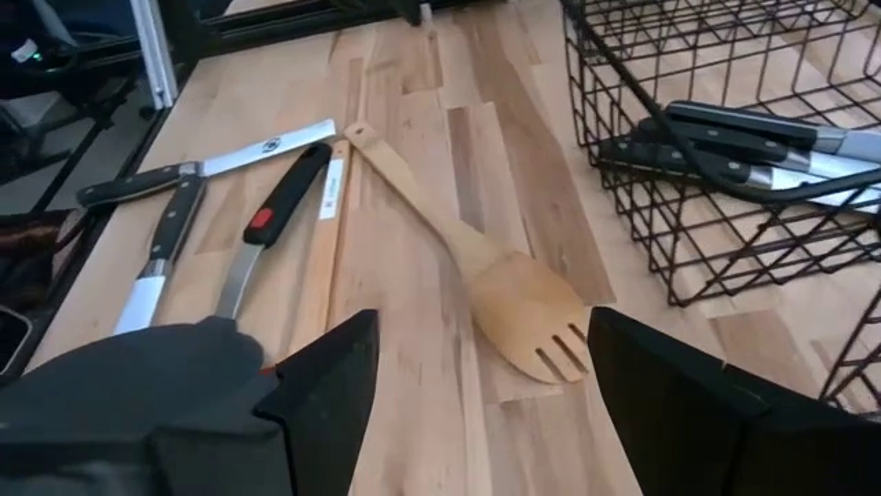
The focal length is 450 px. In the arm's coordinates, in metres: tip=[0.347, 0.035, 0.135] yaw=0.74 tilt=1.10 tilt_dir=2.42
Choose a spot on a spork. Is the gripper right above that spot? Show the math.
Spork: pixel (475, 269)
Going straight down, the gripper lands at: (531, 484)
Error right in the image ≈ -0.021 m
Error up in the image ≈ 0.127 m
Image right, in the arm's axes = (cos(yaw), sin(yaw)) = (cos(0.74), sin(0.74)) = (0.738, 0.674)
Image up, in the arm's axes = (-sin(yaw), cos(yaw)) = (-0.674, 0.738)
Move = error right × image right + error up × image up = -0.021 × (0.738, 0.674) + 0.127 × (-0.674, 0.738) = (-0.101, 0.080) m
Target = tip + move = (0.347, 0.035) + (-0.101, 0.080) = (0.246, 0.115) m
Length of the move = √((-0.101)² + 0.080²) = 0.129 m
Lined up (within 0.02 m)? 0.129 ≥ 0.02, so no
